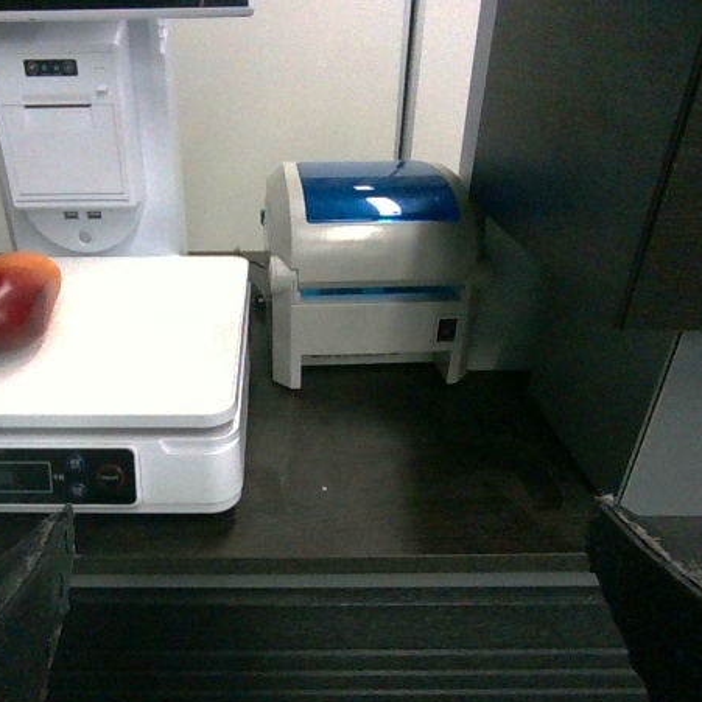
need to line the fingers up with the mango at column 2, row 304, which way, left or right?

left

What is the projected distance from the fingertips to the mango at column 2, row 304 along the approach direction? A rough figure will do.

about 0.29 m

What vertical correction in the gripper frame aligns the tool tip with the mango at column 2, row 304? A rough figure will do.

down: 0.08 m

